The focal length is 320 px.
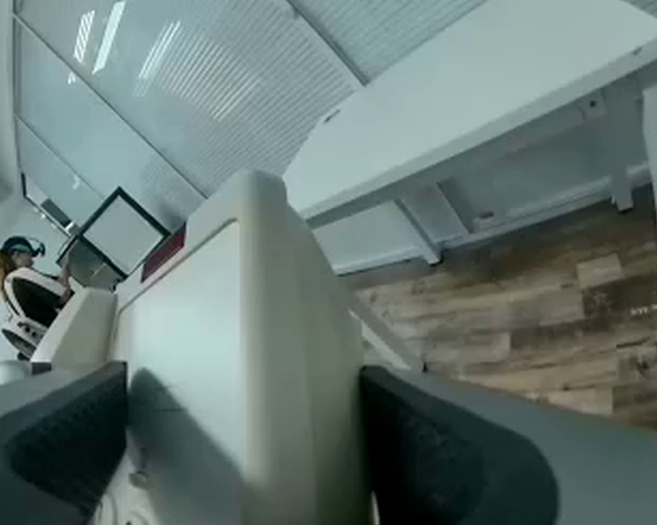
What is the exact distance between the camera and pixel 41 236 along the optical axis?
3213 millimetres

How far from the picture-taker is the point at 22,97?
4.887 feet

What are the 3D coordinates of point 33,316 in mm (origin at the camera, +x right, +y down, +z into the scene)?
(-1528, 367, 1283)

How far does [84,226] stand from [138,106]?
0.834 metres

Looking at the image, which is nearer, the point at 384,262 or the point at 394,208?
the point at 394,208

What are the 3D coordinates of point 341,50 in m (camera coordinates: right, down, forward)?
(0.073, -0.666, 0.915)

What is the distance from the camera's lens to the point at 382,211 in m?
1.389

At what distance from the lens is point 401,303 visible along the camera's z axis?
141.2 cm

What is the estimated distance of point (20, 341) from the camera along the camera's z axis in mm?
1224

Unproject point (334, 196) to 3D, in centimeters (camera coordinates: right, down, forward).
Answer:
(1.3, -11.3, 55.7)

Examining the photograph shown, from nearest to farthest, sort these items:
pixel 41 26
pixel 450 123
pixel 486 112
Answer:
pixel 486 112 < pixel 450 123 < pixel 41 26

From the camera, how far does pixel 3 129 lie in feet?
6.194

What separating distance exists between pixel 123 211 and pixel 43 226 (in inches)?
118.30

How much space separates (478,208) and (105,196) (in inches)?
100.21

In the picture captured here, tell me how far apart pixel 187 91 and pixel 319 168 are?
0.896 meters

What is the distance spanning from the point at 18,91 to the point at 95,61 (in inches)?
46.50

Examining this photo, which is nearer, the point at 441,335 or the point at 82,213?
the point at 441,335

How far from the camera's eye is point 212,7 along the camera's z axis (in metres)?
0.847

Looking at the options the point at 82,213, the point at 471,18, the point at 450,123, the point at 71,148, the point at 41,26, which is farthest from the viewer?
the point at 82,213

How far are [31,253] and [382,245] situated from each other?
2.037 metres

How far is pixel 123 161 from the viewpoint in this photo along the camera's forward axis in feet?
5.631

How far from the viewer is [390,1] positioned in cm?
75.9

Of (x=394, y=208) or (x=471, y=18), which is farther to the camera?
(x=394, y=208)
